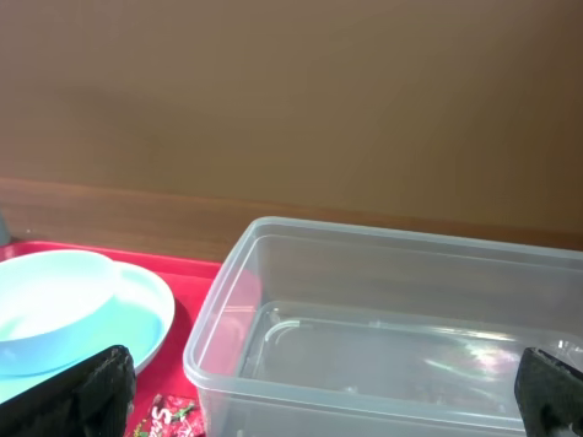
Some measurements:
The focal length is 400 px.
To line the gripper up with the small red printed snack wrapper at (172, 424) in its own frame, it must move 6.3 inches down.
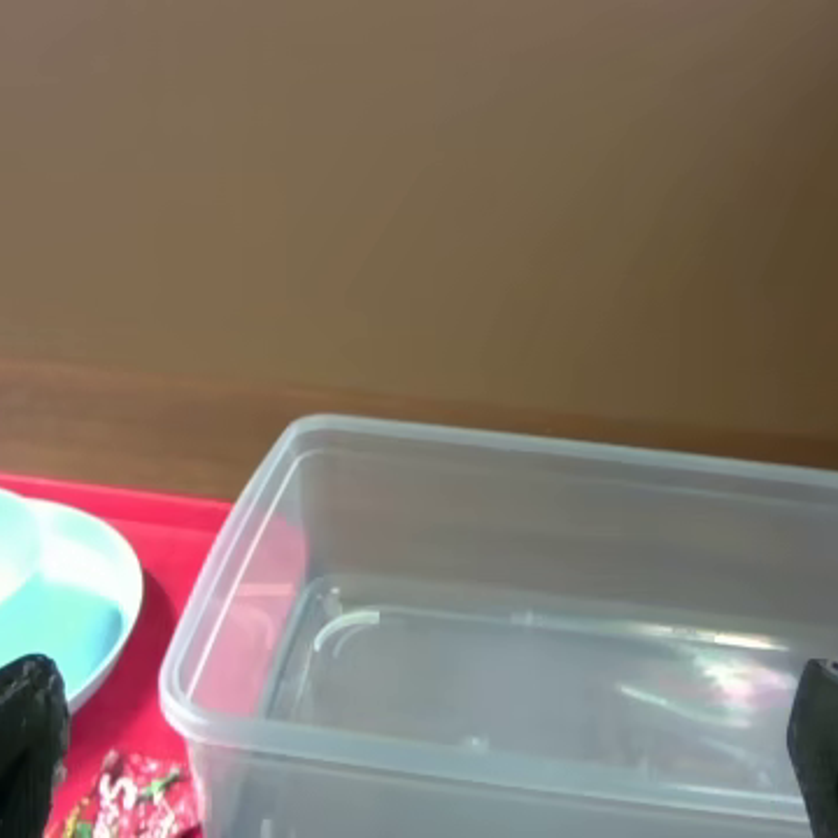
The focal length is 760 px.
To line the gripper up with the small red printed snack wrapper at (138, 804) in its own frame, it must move 6.4 inches down.
